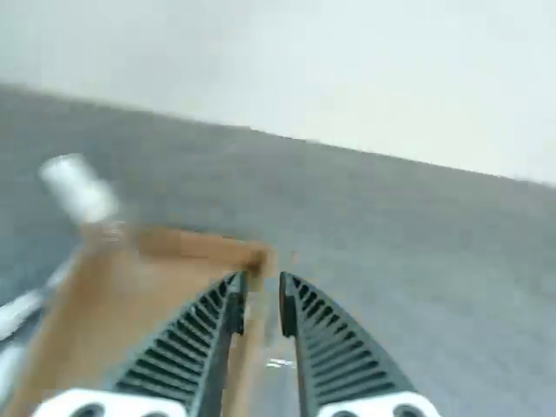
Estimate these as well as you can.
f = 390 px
**Question:** Depth order question: does the surface at <439, 327> come after the surface at <230, 314> going away from the camera? Format: JSON
**Answer:** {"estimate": true}

**Question:** What depth would a depth sensor at the camera report for the surface at <294, 99>? Give it in mm. Format: JSON
**Answer:** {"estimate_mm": 387}

**Question:** Find out if the surface at <216, 36> is farther than 200 millimeters from the camera
Format: JSON
**Answer:** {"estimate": true}

**Question:** How far into the scene is the surface at <82, 128>, counting from the camera? Give it in mm. Format: JSON
**Answer:** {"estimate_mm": 414}

**Question:** Determine the distance from the surface at <216, 36> to the surface at <230, 314>. Give it in mm. Format: JSON
**Answer:** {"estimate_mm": 296}

